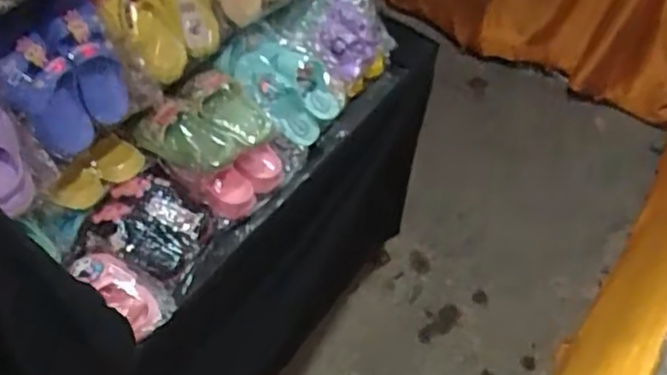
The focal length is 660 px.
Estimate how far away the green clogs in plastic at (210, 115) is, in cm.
101.5
